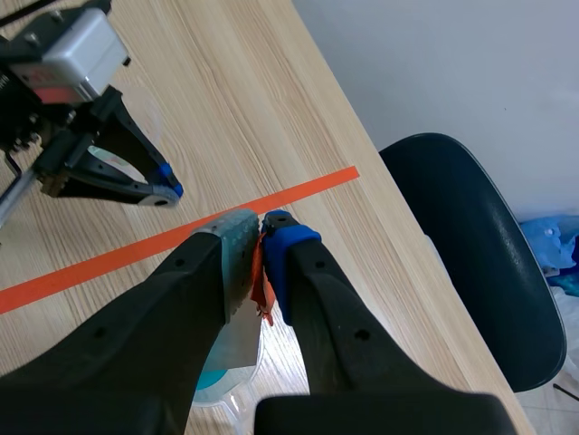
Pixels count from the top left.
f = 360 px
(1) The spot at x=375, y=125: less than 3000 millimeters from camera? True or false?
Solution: true
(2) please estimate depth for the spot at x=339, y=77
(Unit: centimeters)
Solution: 107.4
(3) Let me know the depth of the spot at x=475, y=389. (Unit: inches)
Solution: 19.9
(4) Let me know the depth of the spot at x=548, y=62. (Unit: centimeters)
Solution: 96.0
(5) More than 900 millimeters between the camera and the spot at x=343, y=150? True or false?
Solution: false
